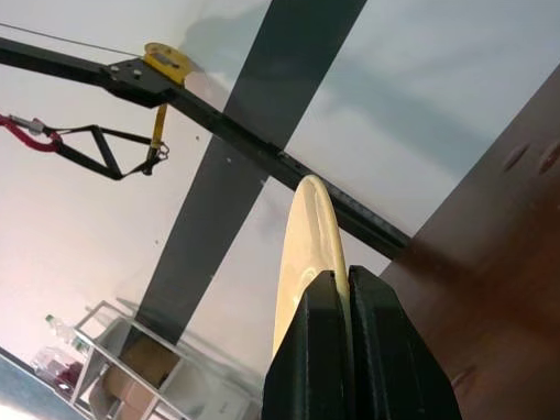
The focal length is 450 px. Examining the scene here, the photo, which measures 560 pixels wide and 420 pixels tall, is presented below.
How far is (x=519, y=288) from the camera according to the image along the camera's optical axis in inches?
12.28

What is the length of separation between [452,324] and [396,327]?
0.344m

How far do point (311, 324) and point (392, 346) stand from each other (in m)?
0.014

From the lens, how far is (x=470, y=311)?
14.45 inches

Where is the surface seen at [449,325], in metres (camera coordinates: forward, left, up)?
(0.389, -0.152, -0.104)

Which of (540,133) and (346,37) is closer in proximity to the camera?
(540,133)

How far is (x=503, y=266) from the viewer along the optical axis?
13.93 inches

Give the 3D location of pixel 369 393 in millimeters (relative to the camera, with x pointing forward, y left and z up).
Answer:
(67, -14, -28)

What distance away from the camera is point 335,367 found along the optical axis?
7.0 centimetres

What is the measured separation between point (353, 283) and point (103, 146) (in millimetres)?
673

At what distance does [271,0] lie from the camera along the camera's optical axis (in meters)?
0.978

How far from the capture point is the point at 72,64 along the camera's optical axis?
88.5 centimetres

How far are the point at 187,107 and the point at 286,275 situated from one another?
0.840 meters

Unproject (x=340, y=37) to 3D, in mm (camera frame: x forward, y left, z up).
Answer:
(968, -132, 373)

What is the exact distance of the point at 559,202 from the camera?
324mm

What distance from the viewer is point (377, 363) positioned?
70mm

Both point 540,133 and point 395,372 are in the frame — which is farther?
point 540,133

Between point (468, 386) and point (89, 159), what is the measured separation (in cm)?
57.5

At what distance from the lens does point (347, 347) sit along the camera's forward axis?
7.9cm

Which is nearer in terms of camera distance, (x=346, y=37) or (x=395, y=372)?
(x=395, y=372)

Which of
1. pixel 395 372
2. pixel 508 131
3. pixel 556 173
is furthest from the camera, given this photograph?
pixel 508 131

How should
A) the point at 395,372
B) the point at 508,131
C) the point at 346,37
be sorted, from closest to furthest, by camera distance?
the point at 395,372 → the point at 508,131 → the point at 346,37

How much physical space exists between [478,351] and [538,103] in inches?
12.43
